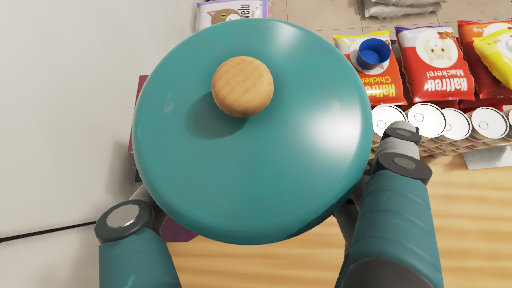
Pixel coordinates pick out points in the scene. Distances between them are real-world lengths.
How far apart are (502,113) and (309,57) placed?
62.3cm

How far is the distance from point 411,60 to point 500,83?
11.91 inches

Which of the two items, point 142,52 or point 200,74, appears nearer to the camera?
point 200,74

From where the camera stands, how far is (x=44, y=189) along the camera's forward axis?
13.20 inches

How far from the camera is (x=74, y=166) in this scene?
0.389 meters

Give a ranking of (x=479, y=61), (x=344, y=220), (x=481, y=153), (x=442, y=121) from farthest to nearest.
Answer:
1. (x=479, y=61)
2. (x=481, y=153)
3. (x=442, y=121)
4. (x=344, y=220)

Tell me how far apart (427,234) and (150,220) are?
10.3cm

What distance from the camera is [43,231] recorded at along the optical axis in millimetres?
325

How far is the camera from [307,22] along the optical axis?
1.629 meters

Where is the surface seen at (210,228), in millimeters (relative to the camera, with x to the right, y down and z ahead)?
(-17, 32, 72)

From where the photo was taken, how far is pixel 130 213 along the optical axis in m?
0.090

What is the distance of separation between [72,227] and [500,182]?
1135 millimetres

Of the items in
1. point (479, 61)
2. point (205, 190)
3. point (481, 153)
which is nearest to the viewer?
point (205, 190)

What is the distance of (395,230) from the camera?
0.047 metres

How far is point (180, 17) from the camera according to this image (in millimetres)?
911

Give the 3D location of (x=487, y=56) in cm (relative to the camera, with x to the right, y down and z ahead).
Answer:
(81.8, -30.9, 68.1)

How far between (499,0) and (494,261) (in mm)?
2236

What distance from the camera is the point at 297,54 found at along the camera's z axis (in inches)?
3.40

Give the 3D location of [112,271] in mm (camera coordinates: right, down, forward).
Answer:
(-51, 45, 69)

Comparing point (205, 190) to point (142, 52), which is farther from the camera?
point (142, 52)

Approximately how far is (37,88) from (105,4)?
0.291 m

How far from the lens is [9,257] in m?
0.288

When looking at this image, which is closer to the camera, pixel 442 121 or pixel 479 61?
pixel 442 121
